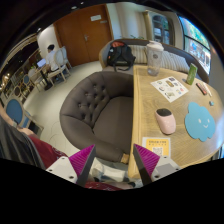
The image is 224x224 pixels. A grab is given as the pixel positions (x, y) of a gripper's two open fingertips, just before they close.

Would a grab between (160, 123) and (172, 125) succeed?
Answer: No

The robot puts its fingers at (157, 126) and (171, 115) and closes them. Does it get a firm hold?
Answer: Yes

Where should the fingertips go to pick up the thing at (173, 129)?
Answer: [[155, 122], [176, 126]]

